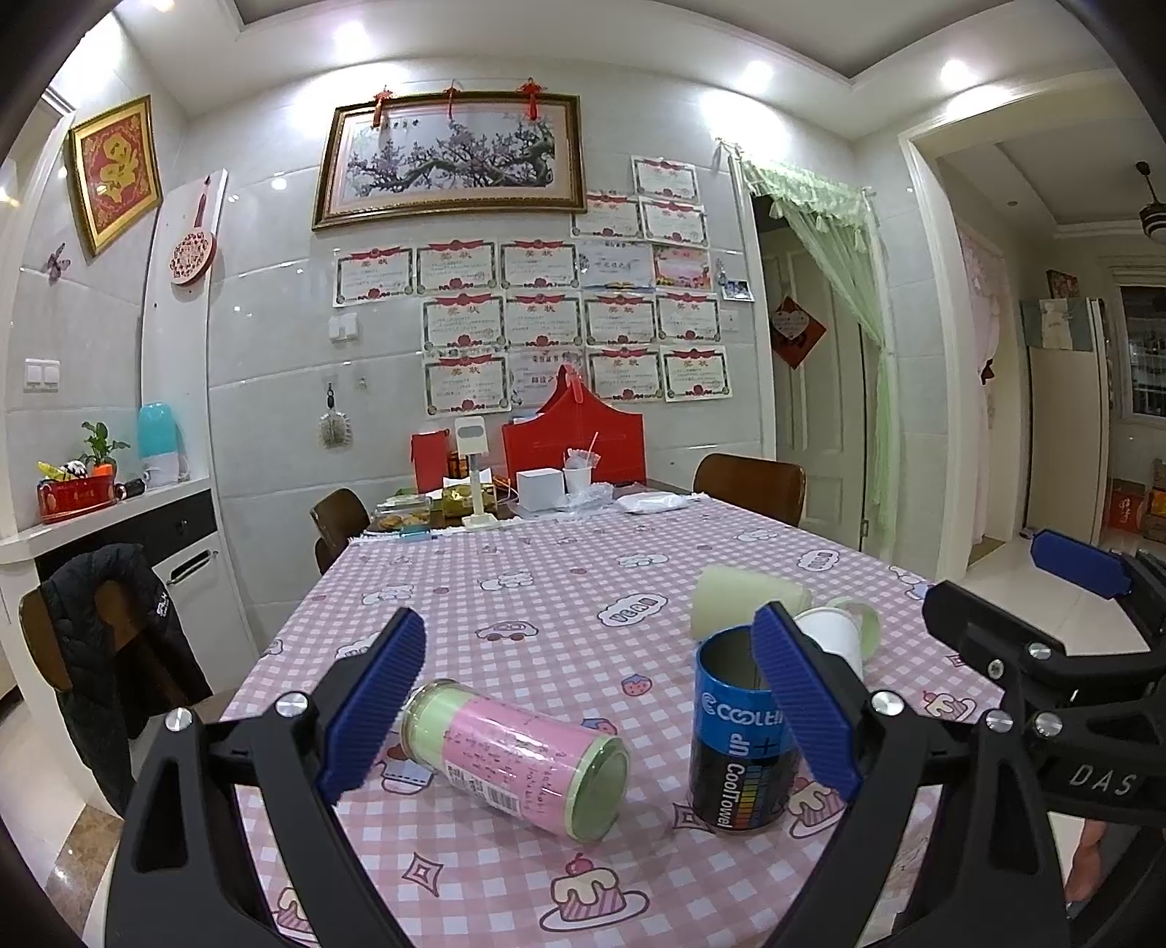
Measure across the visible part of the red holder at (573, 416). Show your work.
Physical span ≈ 35.3 cm
Edge pixels: (526, 420), (643, 426)
Span in the image = √((643 - 526)² + (426 - 420)²) = 117 px
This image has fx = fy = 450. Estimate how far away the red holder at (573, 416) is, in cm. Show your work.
Depth = focal length · physical span / span in the image = 450 · 35.3 / 117 = 135.8 cm
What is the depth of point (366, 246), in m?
1.21
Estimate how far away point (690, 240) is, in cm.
151.2
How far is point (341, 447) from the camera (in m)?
1.30
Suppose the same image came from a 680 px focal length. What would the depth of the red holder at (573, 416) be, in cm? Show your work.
Depth = focal length · physical span / span in the image = 680 · 35.3 / 117 = 205.2 cm
